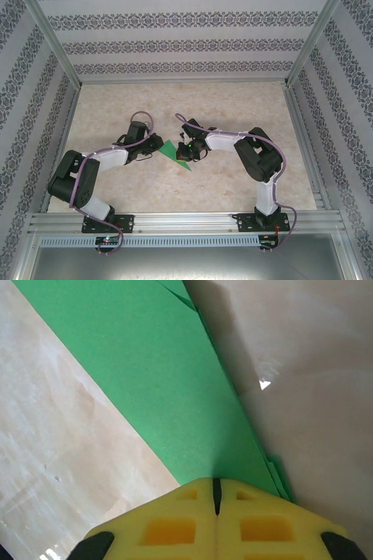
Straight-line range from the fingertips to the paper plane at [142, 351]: 2 inches.
